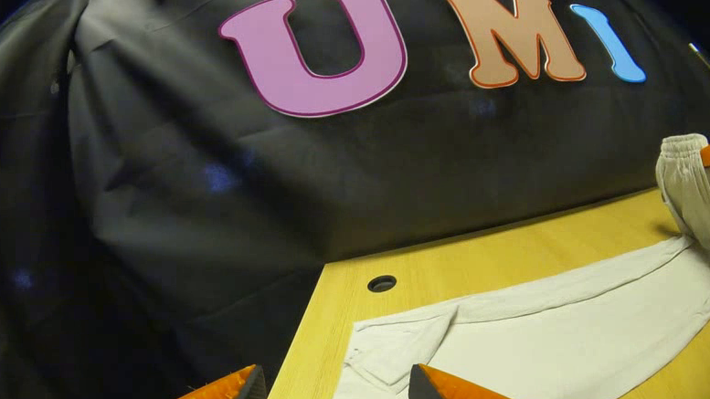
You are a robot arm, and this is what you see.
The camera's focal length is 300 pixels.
<question>Looking at this photo, what's the depth of pixel (202, 352)?</question>
<answer>58.7cm.</answer>
<question>Pixel (157, 319) to pixel (371, 383), how far?</question>
<answer>59.6cm.</answer>
<question>Is pixel (429, 338) set back farther from the camera than pixel (157, 319)? True or false?</question>
<answer>False.</answer>
<question>Which is the more distant of pixel (145, 288) and pixel (334, 330)?</question>
<answer>Pixel (145, 288).</answer>
<question>Estimate the distance that separates pixel (122, 261) and pixel (334, 330).</question>
<answer>52.9cm.</answer>
<question>What's farther from the viewpoint: pixel (371, 383) or pixel (122, 261)?</question>
<answer>Pixel (122, 261).</answer>
<question>How far from pixel (145, 288) is pixel (429, 338)?</question>
<answer>62.9cm.</answer>
